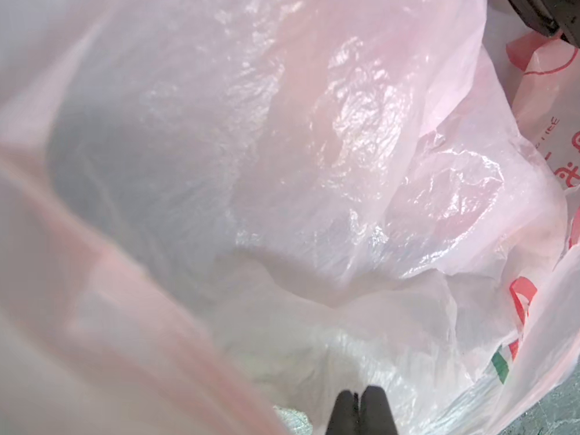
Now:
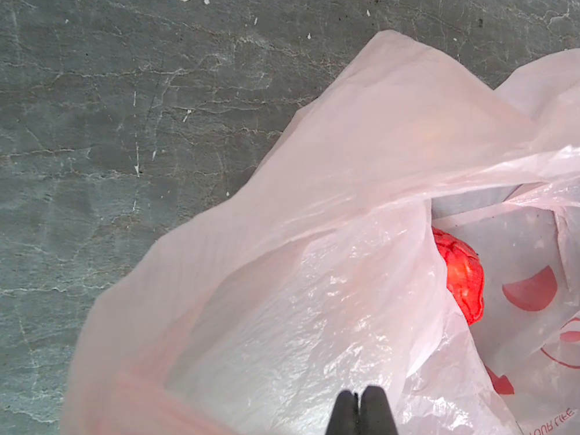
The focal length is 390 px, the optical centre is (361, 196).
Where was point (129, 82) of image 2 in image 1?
out of view
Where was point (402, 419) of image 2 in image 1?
[371, 164]
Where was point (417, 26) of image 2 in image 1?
out of view
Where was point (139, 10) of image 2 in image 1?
out of view
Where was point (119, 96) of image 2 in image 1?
out of view
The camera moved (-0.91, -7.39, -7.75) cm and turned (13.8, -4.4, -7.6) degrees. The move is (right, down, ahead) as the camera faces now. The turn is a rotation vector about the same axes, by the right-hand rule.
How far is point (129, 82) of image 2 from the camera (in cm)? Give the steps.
Same point in image 1: out of view, so can't triangulate
Estimated depth ≈ 24.1 cm
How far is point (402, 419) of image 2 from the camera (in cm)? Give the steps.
Same point in image 1: (371, 164)
Lens distortion: small, but non-square pixels can throw off triangulation
Estimated depth ≈ 16.7 cm
